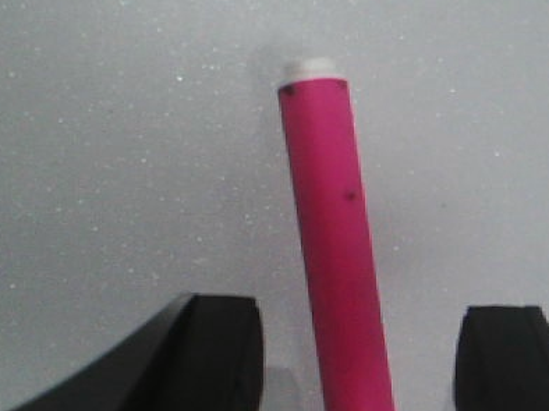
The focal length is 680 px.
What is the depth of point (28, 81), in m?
0.155
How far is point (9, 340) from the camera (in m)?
0.153
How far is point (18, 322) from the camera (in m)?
0.154
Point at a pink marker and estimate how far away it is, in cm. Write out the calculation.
Position in the image: (315, 101)
Edge pixels: (312, 314), (380, 304)
Size in the image = sqrt((380 - 312)^2 + (314 - 304)^2) = 69 px
Real size: about 1.5 cm
Depth = focal length * real size / size in the image = 680 * 1.5 / 69 = 14.8 cm
